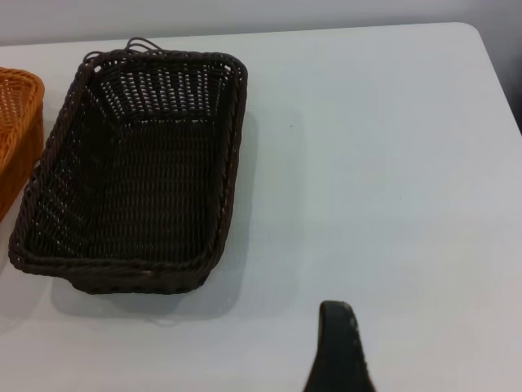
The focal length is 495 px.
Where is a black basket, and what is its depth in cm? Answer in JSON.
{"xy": [134, 170], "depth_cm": 61.1}
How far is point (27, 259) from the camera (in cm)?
45.7
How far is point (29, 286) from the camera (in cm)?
53.5
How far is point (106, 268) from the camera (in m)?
0.452
